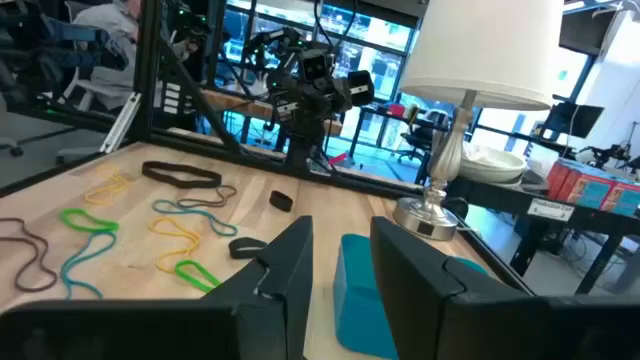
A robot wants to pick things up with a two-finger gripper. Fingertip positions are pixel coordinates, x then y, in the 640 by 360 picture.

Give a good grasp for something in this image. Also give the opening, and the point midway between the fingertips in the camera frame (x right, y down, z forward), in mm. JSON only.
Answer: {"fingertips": [[235, 235], [254, 266]], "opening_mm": 72, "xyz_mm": [-97, 95, 426]}

